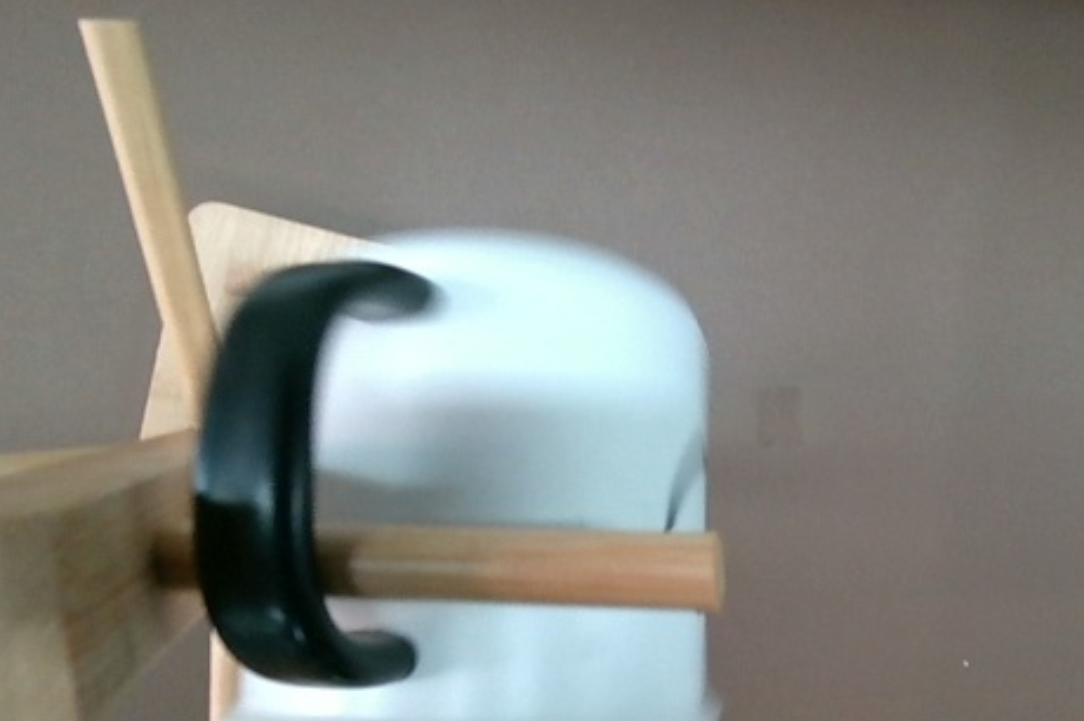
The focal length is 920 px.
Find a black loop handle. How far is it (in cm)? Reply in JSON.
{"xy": [255, 524], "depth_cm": 10.8}
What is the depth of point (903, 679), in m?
0.489
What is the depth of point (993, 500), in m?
0.487
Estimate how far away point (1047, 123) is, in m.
0.468
